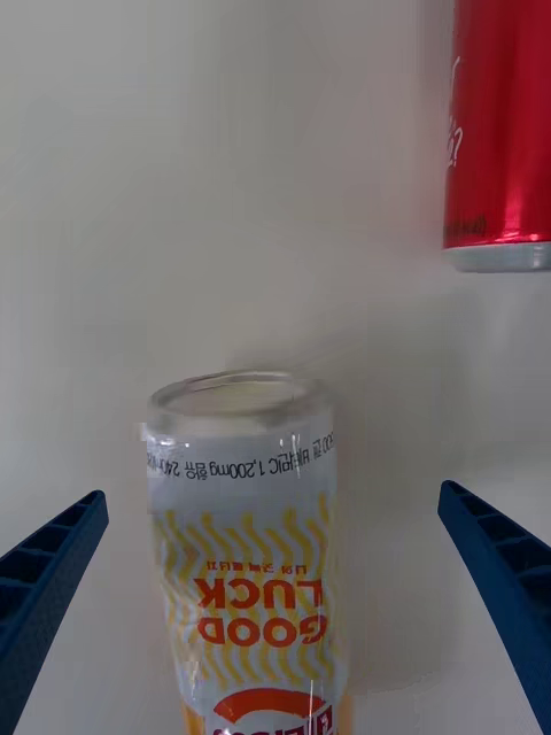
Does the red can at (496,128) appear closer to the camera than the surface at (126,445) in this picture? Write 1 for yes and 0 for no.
1

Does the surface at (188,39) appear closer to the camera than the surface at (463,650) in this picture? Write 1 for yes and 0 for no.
1

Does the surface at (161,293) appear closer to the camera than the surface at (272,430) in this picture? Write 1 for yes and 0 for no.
0

